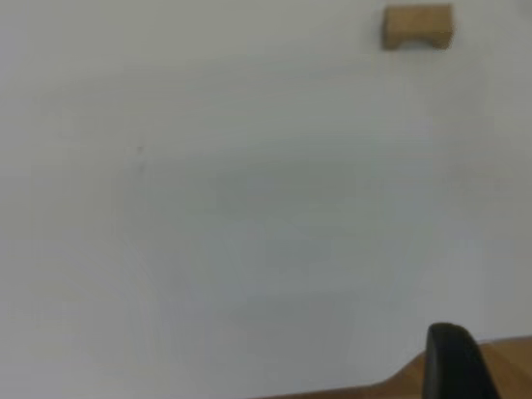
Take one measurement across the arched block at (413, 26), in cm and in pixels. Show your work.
Real span: about 6.8 cm
Edge pixels: (381, 27), (453, 26)
Span in pixels = sqrt((453 - 381)^2 + (27 - 26)^2) = 72 px
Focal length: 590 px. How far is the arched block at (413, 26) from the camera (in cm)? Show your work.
Distance = focal length * real span / span in pixels = 590 * 6.8 / 72 = 55.7 cm
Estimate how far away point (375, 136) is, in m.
0.558
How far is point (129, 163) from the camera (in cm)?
55.7
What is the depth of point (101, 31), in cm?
60.8
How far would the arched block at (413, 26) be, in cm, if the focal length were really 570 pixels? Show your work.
Distance = focal length * real span / span in pixels = 570 * 6.8 / 72 = 53.8 cm
